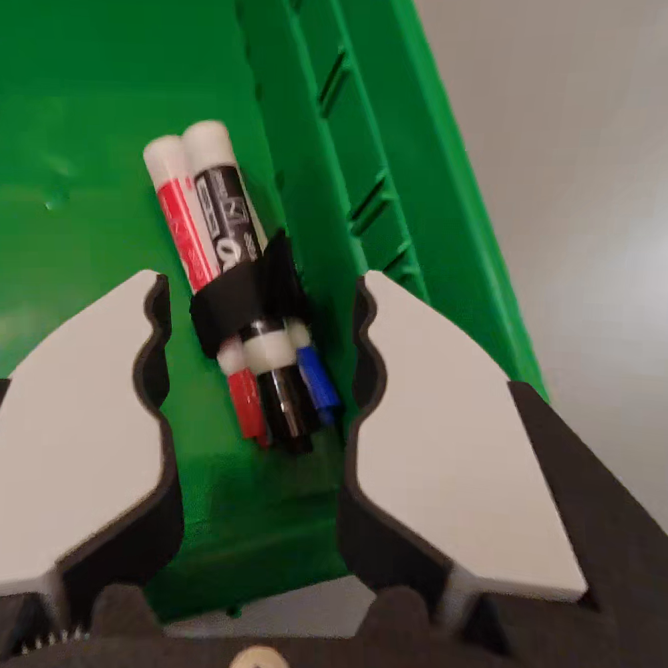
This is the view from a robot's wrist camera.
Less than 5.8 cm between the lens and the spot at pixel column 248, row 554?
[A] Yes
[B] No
[B] No

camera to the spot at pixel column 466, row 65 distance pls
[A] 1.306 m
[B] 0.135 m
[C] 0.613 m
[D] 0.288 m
[D] 0.288 m

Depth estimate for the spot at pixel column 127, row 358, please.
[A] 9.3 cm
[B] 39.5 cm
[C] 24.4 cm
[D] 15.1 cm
[A] 9.3 cm

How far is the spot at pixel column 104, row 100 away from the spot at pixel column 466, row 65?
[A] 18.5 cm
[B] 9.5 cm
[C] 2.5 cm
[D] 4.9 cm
[A] 18.5 cm

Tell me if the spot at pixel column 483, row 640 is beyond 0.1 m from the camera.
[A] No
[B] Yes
[A] No

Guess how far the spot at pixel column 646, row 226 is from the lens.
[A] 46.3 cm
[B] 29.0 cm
[B] 29.0 cm

